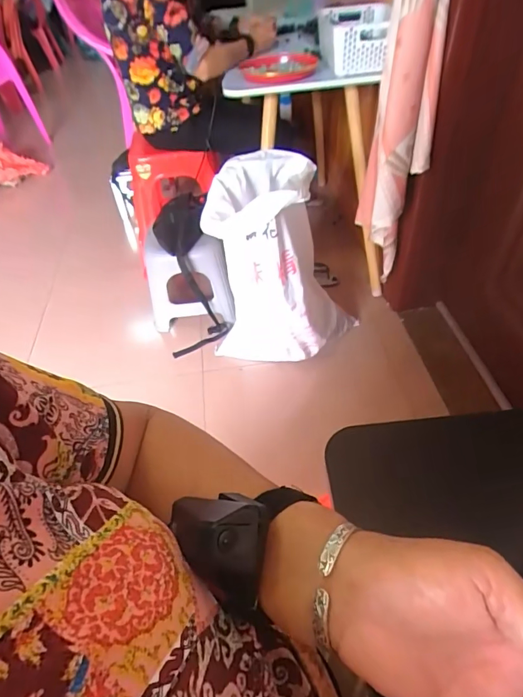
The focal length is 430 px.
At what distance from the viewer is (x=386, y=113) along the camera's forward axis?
1042 millimetres

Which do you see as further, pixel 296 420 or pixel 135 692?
pixel 296 420

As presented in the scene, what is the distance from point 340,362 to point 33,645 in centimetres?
138.1

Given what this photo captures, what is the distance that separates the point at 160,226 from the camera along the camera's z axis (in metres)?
1.432

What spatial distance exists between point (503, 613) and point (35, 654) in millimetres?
188

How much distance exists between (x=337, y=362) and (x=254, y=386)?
0.308m

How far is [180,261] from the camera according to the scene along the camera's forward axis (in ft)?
4.529

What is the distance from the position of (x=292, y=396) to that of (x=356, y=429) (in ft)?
3.970

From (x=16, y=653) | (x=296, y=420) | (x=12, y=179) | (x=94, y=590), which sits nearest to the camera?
(x=16, y=653)

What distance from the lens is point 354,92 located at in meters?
1.164

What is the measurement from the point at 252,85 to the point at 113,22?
0.447 metres

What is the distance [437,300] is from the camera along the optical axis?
1.538m

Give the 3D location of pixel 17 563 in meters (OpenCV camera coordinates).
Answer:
(-0.094, 0.083, 0.167)

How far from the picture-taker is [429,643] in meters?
0.205

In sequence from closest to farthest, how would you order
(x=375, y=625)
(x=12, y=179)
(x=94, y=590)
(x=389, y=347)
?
(x=94, y=590)
(x=375, y=625)
(x=389, y=347)
(x=12, y=179)

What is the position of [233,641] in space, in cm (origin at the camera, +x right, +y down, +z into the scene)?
(-1.6, 16.4, 24.2)

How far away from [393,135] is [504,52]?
0.880ft

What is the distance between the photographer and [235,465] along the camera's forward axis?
1.009ft

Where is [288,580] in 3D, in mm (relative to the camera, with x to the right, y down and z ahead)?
(15, 123, 230)

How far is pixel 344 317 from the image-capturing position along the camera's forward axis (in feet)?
4.909

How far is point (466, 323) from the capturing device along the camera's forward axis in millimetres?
1504

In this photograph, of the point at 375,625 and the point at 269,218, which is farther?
the point at 269,218

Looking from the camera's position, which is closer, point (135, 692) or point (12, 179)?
point (135, 692)
